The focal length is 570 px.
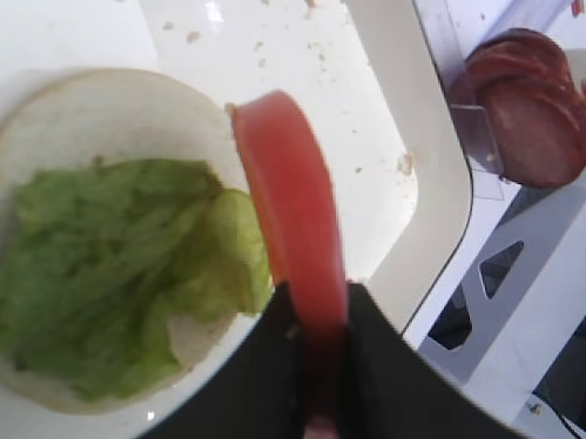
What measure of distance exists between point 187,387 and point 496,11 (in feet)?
0.78

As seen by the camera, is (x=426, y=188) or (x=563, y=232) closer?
(x=426, y=188)

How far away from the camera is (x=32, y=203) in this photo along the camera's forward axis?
0.13m

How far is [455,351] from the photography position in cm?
51.3

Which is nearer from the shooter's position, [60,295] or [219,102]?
[60,295]

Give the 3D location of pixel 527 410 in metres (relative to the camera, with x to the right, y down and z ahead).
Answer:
(0.243, 0.197, 0.599)

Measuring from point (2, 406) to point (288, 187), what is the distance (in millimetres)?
112

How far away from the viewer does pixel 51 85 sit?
0.15 m

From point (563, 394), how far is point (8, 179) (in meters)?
2.76

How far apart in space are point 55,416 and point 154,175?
0.250ft

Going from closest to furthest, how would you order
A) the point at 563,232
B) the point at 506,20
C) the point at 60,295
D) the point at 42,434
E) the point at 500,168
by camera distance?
the point at 60,295
the point at 42,434
the point at 500,168
the point at 506,20
the point at 563,232

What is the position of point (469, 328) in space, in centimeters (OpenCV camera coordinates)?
(15.2, 9.3, 49.5)

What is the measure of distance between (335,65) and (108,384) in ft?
0.45

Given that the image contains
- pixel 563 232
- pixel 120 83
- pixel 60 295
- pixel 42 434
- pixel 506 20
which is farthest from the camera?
pixel 563 232

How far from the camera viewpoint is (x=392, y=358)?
8.6 centimetres

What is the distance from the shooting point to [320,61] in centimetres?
21.3

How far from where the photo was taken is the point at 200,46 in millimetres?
177

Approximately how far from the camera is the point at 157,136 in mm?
160

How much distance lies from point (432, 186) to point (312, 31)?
0.10 m

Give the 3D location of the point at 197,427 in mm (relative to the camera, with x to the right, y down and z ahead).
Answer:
(-11, 24, 69)

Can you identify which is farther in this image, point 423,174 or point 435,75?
point 423,174

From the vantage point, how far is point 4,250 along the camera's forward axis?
13.8cm

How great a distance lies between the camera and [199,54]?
177 millimetres
